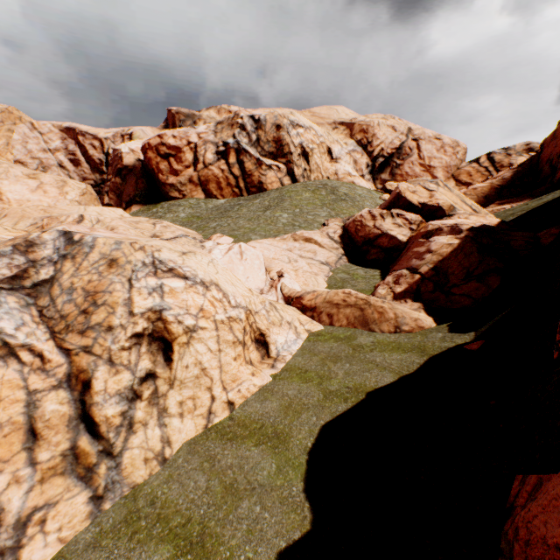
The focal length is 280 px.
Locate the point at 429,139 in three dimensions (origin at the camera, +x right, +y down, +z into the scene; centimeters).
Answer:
(3383, -3185, 6350)

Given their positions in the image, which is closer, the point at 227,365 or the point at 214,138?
the point at 227,365

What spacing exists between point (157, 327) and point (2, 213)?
34038 mm

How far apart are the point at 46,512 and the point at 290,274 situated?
51.2ft

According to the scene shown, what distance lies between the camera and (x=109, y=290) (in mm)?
8773

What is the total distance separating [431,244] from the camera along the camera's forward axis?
56.9 ft

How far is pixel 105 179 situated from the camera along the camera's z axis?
61.2 meters

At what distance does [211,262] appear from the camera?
12.6m

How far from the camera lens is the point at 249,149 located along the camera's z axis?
152 ft

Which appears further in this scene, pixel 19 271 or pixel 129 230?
pixel 129 230

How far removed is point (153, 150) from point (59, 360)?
160 feet

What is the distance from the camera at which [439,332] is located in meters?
12.2

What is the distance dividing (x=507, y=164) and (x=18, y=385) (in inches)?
3029

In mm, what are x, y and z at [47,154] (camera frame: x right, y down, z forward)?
(-50974, -27551, 61438)

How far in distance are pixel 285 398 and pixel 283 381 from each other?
915 millimetres

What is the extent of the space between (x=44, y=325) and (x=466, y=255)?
63.1 ft

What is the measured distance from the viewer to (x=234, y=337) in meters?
10.6

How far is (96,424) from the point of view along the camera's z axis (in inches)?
296

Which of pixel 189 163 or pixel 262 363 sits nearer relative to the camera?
pixel 262 363

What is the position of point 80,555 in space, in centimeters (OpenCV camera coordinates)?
(-463, 637, 648)

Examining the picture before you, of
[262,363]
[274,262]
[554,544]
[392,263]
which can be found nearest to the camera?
[554,544]

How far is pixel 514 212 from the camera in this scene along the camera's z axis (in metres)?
25.6

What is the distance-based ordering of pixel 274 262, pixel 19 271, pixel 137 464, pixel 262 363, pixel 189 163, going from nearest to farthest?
1. pixel 137 464
2. pixel 19 271
3. pixel 262 363
4. pixel 274 262
5. pixel 189 163
